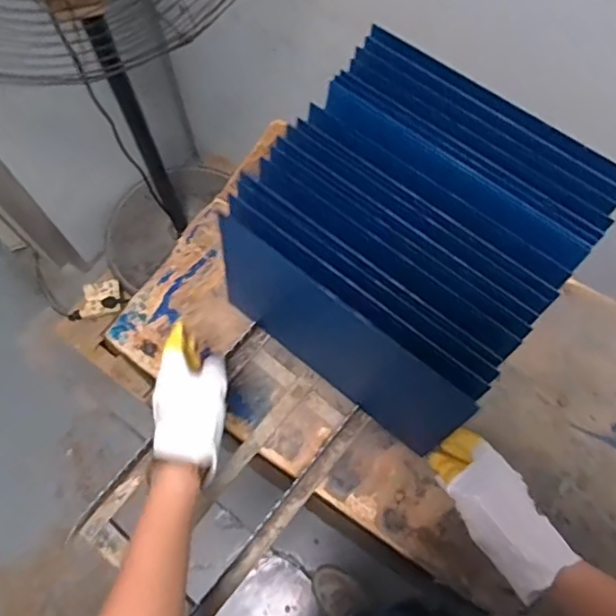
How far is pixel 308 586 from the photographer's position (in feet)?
4.22

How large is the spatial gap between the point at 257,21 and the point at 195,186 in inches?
21.63

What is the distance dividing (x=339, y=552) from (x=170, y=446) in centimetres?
98.1

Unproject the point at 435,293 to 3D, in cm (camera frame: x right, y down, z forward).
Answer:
(11.0, -1.2, 50.1)

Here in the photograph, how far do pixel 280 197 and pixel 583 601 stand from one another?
0.41 m

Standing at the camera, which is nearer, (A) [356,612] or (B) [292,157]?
(B) [292,157]

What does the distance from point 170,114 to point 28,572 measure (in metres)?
1.20

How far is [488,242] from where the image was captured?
1.686 ft

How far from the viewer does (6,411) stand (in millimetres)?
1861

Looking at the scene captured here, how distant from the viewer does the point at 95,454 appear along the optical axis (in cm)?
147.1

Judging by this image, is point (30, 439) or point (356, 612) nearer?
point (356, 612)

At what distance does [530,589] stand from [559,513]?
0.23 m

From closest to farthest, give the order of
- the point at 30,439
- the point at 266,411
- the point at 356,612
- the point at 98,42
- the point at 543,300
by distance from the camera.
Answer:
the point at 543,300 → the point at 266,411 → the point at 98,42 → the point at 356,612 → the point at 30,439

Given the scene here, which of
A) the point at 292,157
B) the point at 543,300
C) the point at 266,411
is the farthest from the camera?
the point at 266,411

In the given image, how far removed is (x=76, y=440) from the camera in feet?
4.90

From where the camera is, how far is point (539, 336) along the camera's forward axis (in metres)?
0.71

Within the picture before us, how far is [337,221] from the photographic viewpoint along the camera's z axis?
1.724ft

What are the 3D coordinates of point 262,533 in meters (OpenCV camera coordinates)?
(-0.050, 0.246, 0.617)

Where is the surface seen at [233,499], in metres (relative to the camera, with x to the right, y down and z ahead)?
(-0.181, 0.459, 1.354)

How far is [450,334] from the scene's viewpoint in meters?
0.49

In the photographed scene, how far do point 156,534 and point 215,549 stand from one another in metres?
1.01

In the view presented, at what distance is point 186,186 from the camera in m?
1.50
